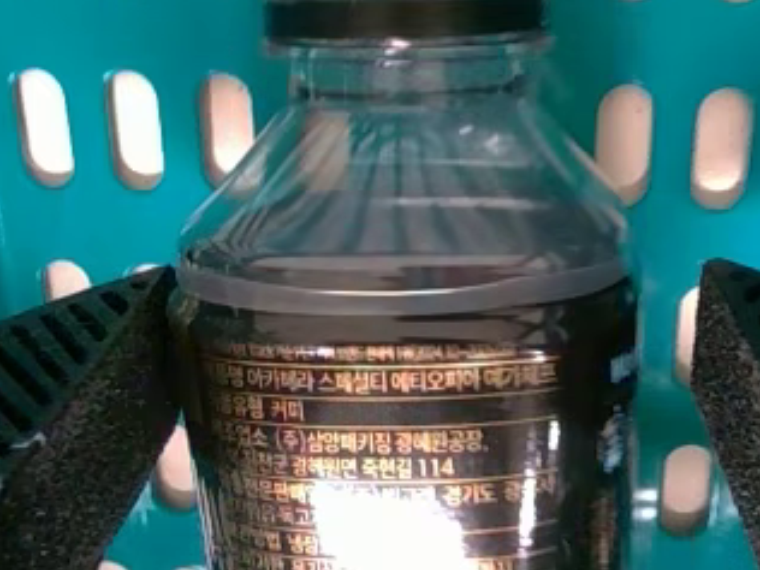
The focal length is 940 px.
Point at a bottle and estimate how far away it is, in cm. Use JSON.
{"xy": [405, 306], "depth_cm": 11.3}
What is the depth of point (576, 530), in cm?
12.8
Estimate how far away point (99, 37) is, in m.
0.17
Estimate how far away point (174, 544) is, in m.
0.21
